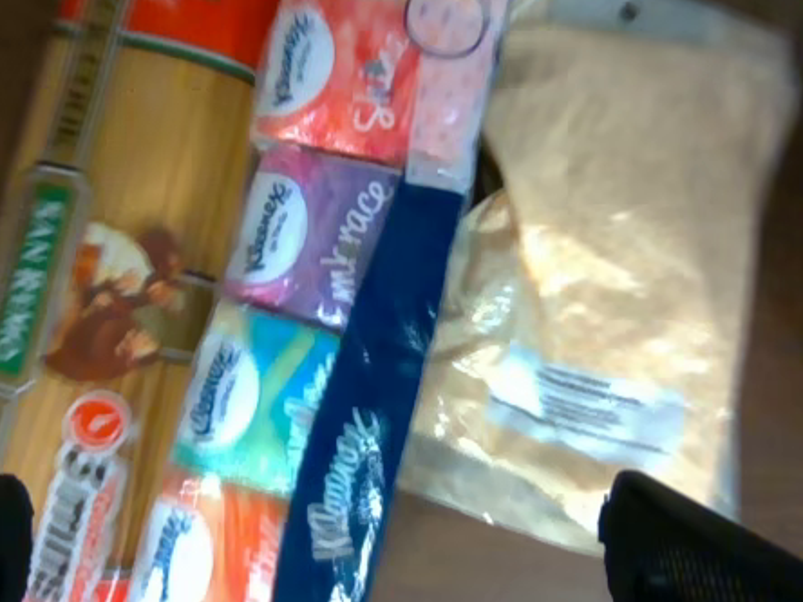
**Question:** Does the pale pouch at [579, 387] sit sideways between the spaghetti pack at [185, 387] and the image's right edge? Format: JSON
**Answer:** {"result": "yes"}

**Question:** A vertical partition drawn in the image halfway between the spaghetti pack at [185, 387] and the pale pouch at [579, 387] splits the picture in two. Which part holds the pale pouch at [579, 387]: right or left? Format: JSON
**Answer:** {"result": "right"}

